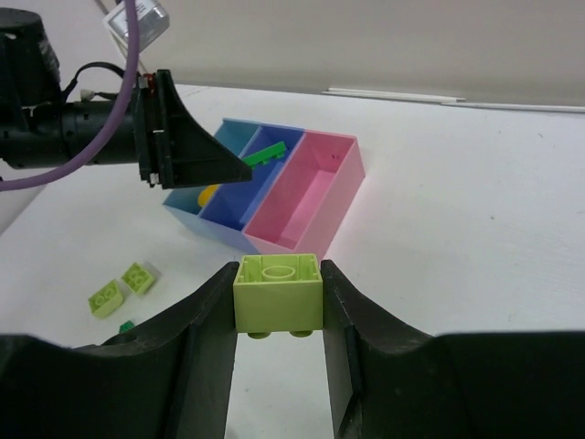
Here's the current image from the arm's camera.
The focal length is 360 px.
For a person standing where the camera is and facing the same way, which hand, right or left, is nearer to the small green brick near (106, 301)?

Left

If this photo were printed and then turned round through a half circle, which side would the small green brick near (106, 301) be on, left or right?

Right

